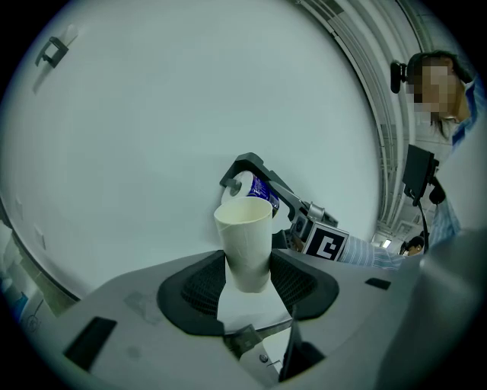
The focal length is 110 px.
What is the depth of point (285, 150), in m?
0.377
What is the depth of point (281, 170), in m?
0.385
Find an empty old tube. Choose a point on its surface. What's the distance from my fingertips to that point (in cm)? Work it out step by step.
Where the fingertips would meet: at (252, 246), depth ≈ 11.0 cm
Empty old tube: at (245, 228), depth ≈ 8.5 cm
Ahead = object depth - fingertip depth = 8.5 - 11.0 = -2.5 cm
Right of the fingertips ≈ -0.8 cm
Down from the fingertips ≈ -2.7 cm
Straight-line distance = √(ahead² + right² + down²) = √((-2.5)² + (-0.8)² + (-2.7)²) = 3.8 cm
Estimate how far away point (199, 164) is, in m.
0.281
